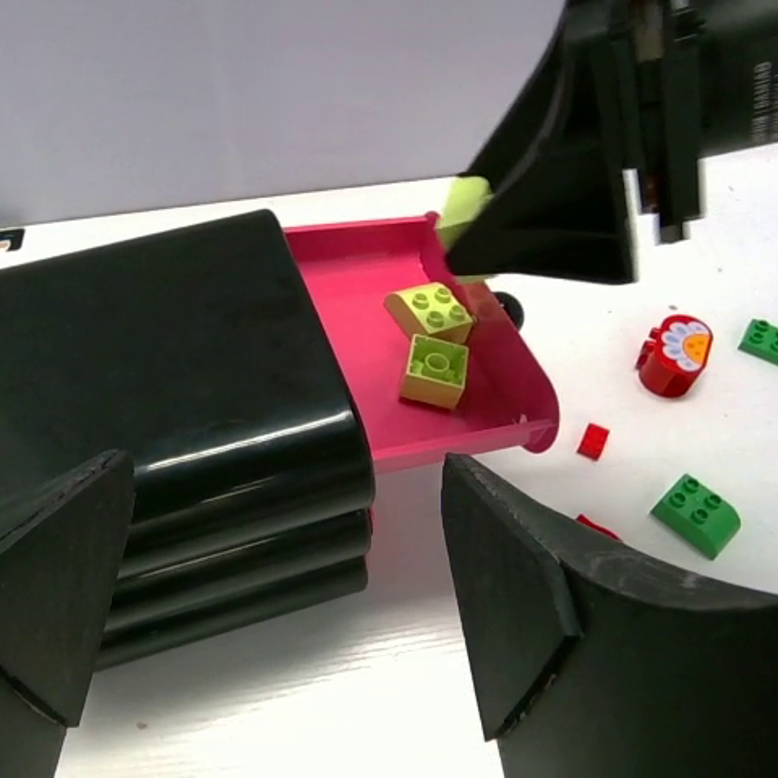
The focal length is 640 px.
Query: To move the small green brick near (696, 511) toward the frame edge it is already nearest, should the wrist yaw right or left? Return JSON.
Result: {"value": "left"}
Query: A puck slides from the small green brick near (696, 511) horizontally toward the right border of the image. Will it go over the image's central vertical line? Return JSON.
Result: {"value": "no"}
